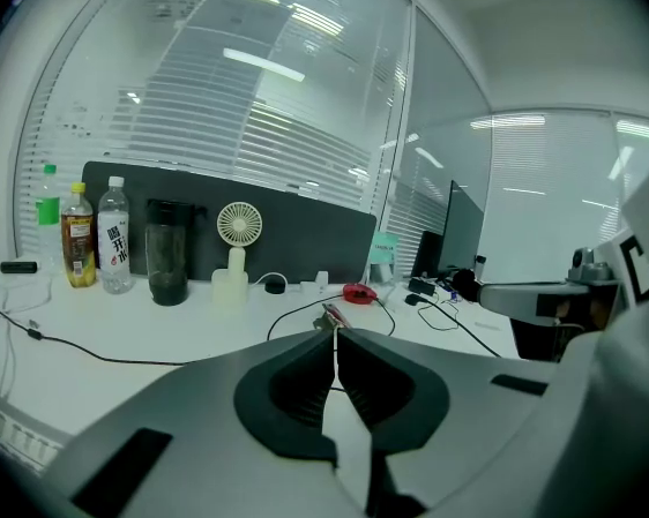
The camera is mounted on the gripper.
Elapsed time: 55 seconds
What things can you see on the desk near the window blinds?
There are three plastic bottles, a dark tumbler, a small fan, a red round object and several cables.
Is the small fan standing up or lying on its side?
The small fan is standing upright.
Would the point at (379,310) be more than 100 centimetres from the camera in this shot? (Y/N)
N
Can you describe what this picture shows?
A gripper with dark jaws points toward a white office desk holding bottles, a tumbler, a small fan and cables, with glass walls and blinds behind it.
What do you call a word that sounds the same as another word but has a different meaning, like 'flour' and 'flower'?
It is called a homophone.
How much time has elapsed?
55 seconds have elapsed.
